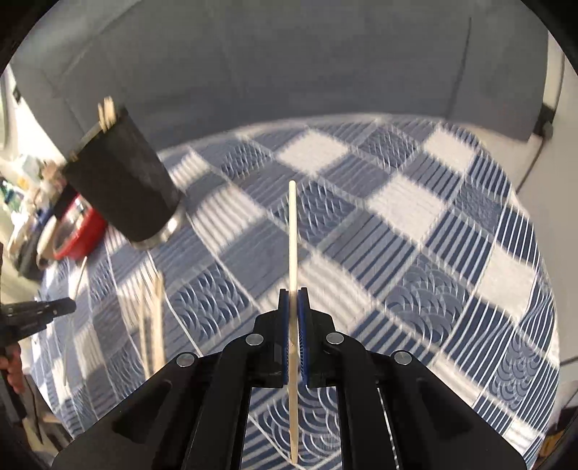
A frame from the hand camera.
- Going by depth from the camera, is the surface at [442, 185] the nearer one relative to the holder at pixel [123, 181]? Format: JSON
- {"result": false}
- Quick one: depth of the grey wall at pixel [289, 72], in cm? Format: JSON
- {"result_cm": 25.4}
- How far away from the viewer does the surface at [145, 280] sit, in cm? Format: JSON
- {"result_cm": 23.4}
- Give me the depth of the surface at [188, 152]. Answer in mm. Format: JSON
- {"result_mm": 362}
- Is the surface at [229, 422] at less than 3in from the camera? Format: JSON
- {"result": true}
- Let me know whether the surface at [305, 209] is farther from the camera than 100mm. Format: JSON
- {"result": true}
